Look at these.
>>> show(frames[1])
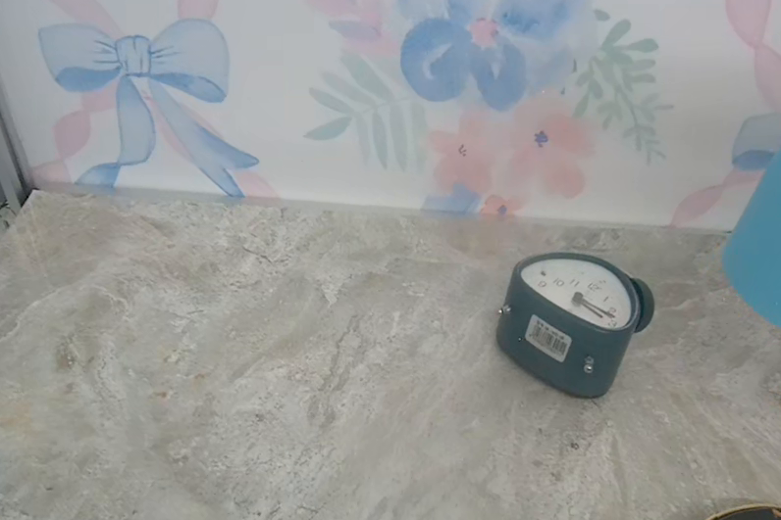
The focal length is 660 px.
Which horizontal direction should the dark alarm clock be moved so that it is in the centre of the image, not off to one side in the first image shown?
left
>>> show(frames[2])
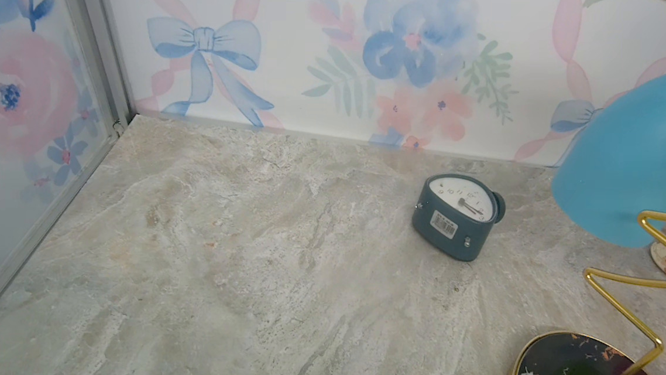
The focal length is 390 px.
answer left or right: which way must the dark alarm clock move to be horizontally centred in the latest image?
left
